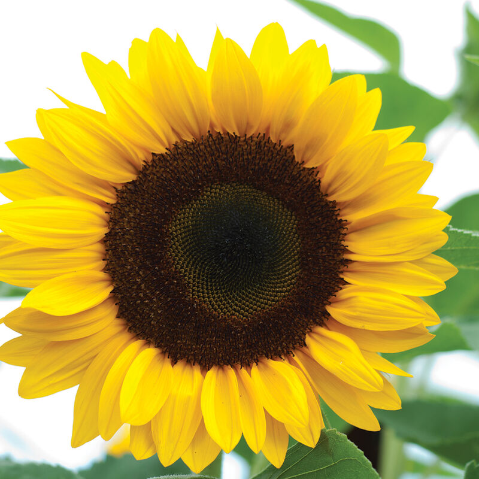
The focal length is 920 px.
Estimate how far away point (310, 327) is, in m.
0.304
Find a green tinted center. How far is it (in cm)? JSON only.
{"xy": [236, 249], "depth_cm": 30.2}
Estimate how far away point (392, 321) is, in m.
0.287
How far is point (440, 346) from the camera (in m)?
0.337
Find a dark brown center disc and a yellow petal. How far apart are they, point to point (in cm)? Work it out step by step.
Dark brown center disc: at (225, 250), depth ≈ 30.3 cm
Yellow petal: at (95, 387), depth ≈ 28.9 cm
Difference across the image ≈ 5.9 cm
Depth difference = 30.3 - 28.9 = 1.4 cm
Distance = sqrt(difference across the image^2 + depth difference^2) = sqrt(5.9^2 + 1.4^2) = 6.1 cm
